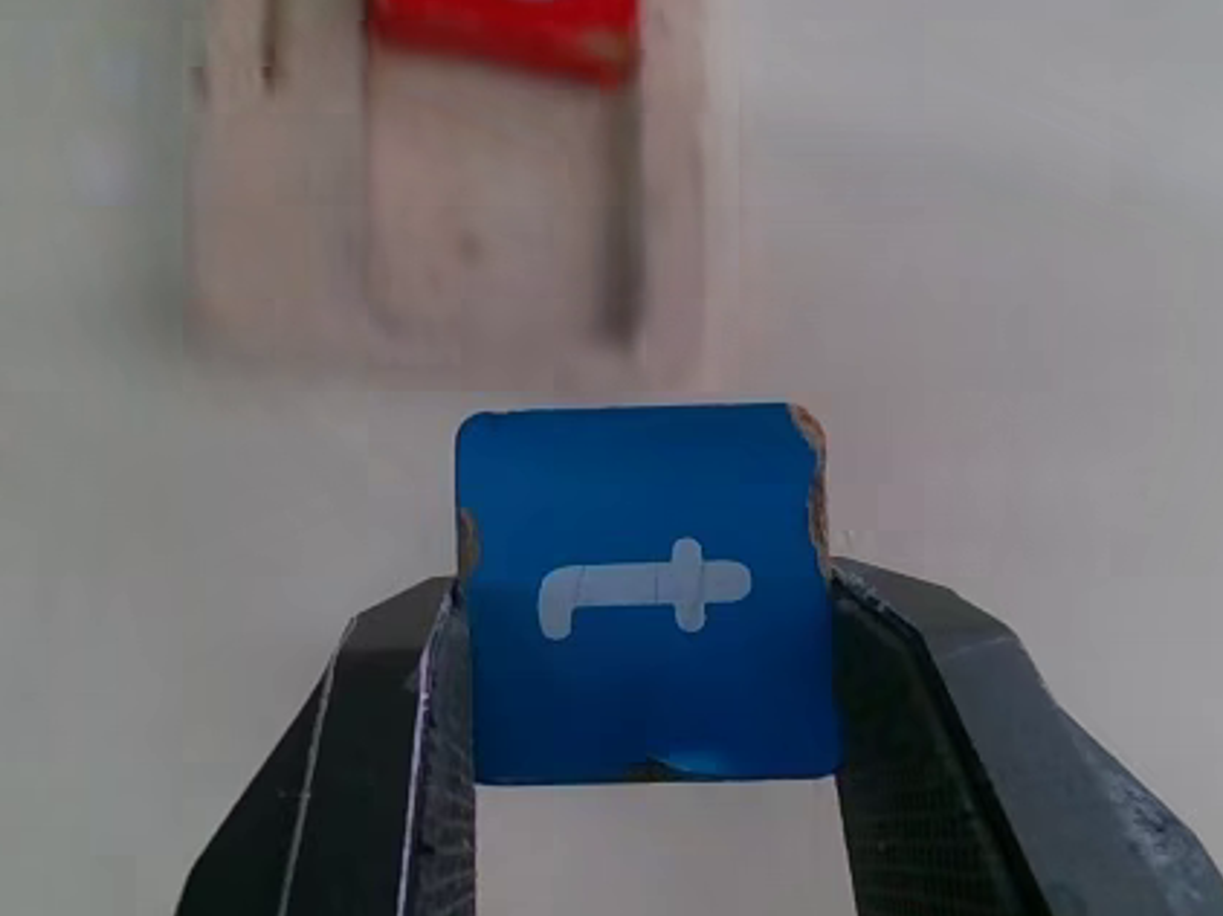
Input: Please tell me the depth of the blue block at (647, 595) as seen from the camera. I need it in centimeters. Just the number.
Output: 9.3
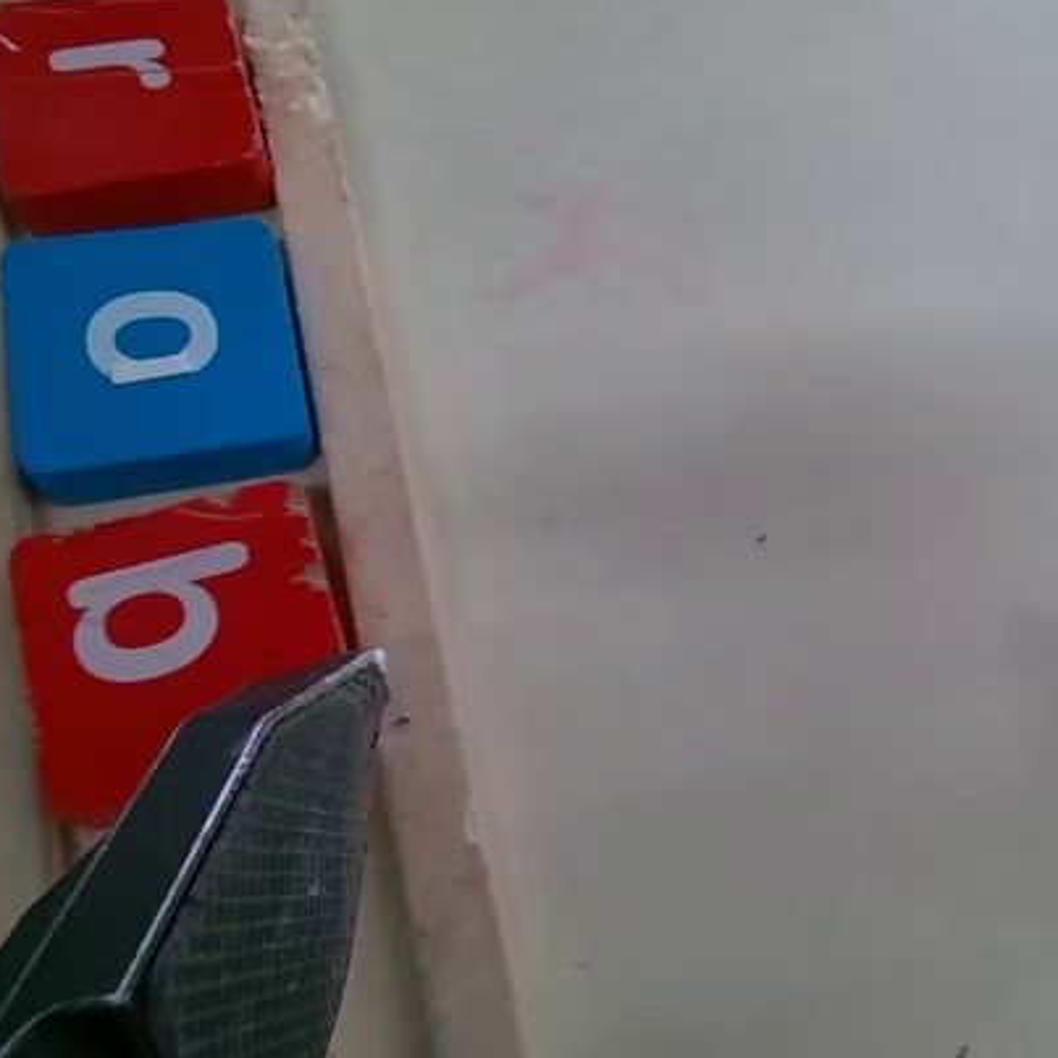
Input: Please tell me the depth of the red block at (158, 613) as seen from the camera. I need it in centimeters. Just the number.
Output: 10.6
